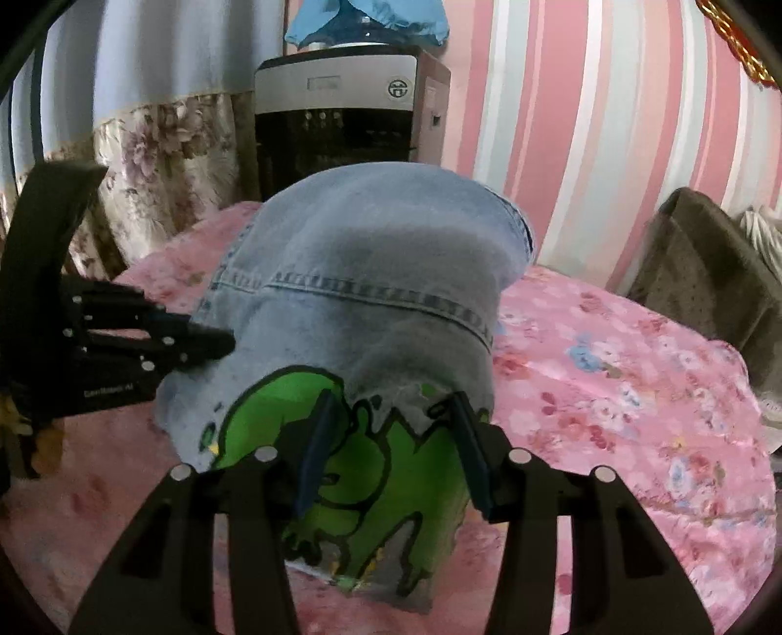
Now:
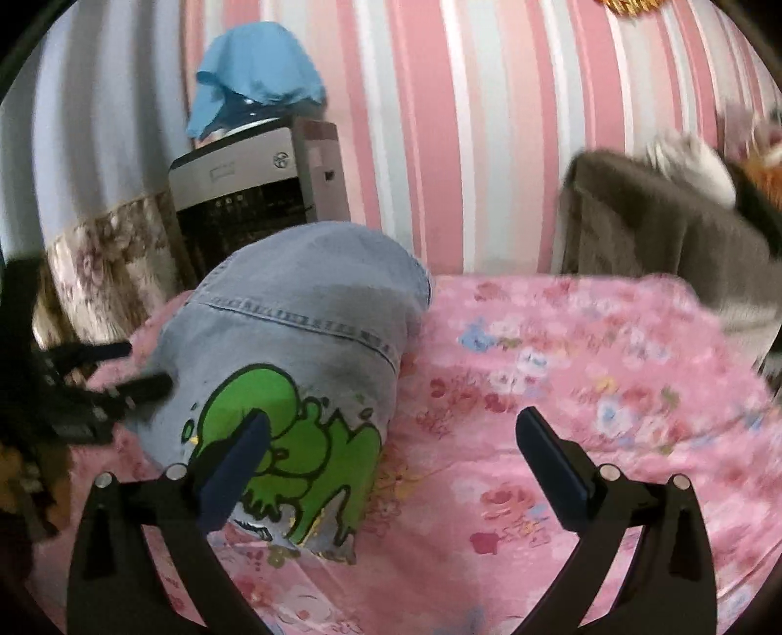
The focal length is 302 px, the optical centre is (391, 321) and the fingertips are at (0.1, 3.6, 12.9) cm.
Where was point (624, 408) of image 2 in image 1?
[688, 471]
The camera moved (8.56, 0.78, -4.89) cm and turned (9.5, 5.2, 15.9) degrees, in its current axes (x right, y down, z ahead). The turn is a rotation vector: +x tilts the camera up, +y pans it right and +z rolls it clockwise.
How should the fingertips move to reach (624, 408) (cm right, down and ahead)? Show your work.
In image 1: (688, 471)
Lens distortion: too large to triangulate
Depth by eye: about 19.8 cm
Right of the camera: about 20.6 cm
Down from the camera: about 7.7 cm
From the fingertips = (right, down, depth) - fingertips = (20.6, 7.7, 19.8) - (0.1, 3.6, 12.9) = (20.5, 4.1, 6.9) cm
Is that point where the fingertips would close? no
